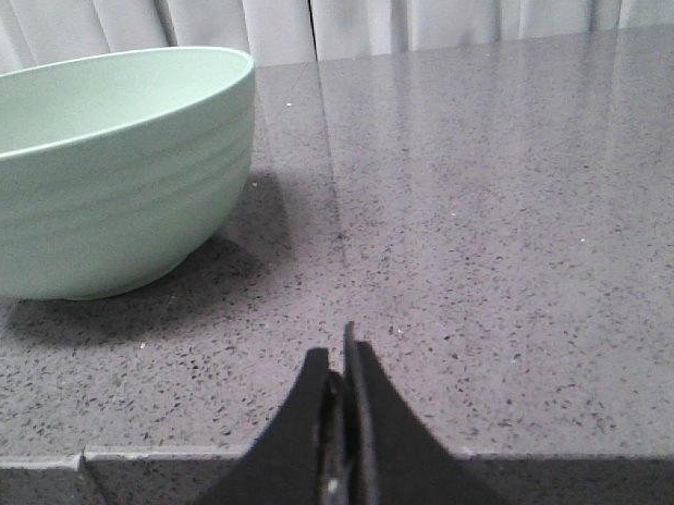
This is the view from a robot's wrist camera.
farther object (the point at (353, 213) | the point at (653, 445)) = point at (353, 213)
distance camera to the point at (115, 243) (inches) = 8.8
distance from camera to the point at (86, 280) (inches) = 9.4
